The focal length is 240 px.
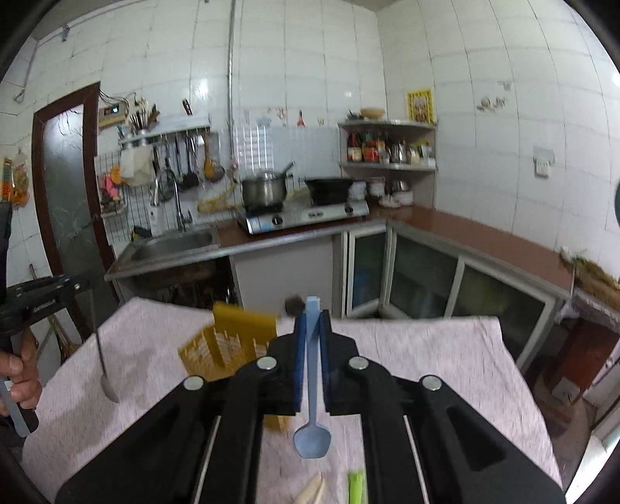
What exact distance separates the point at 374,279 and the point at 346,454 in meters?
1.331

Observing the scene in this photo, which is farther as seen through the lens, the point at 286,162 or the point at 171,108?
the point at 286,162

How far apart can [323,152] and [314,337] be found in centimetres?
176.7

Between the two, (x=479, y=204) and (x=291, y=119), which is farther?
(x=291, y=119)

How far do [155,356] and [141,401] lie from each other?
0.415 ft

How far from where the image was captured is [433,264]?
116.5cm

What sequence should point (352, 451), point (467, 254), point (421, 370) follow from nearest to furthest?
point (352, 451) < point (421, 370) < point (467, 254)

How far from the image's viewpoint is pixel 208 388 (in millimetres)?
67

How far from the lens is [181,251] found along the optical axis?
42.37 inches

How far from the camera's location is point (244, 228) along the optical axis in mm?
1253

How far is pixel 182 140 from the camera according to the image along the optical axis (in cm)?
116.3

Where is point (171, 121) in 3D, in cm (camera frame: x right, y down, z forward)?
(-85.5, -82.3, 111.3)

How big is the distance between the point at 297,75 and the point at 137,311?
173.8 cm

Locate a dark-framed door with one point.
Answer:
(65,186)

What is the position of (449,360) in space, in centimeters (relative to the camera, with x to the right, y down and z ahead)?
(28.1, 21.4, 39.0)

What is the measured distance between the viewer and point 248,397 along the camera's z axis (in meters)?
0.063

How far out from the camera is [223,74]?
1.157 meters

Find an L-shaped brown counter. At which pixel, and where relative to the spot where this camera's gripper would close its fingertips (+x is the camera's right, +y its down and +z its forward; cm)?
(484,236), offset (95.1, -13.7, 92.7)

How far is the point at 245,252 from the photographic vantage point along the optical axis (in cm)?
109.1
